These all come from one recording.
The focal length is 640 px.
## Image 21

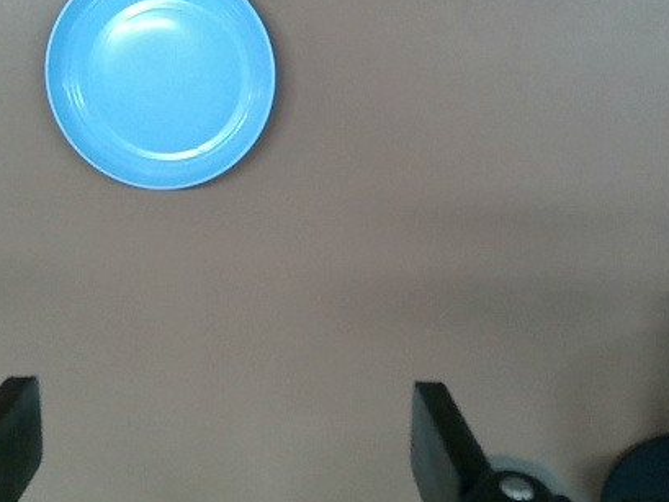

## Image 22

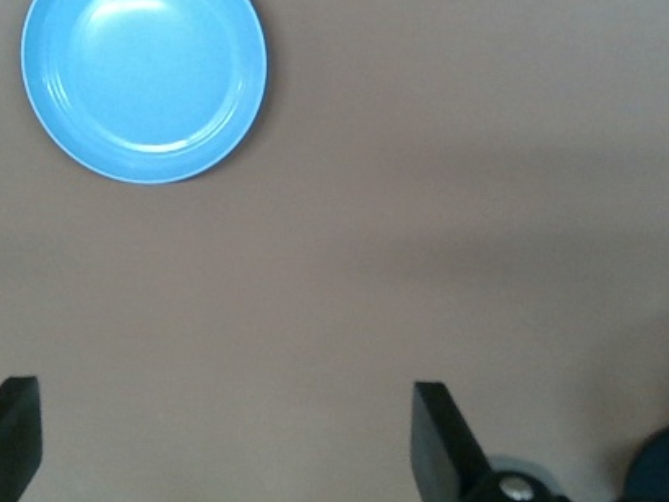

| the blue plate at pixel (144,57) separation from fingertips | 40 cm |
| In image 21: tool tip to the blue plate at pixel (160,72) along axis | 41 cm |
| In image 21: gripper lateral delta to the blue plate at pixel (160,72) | left 9 cm |
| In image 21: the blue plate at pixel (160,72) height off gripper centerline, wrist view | up 10 cm |
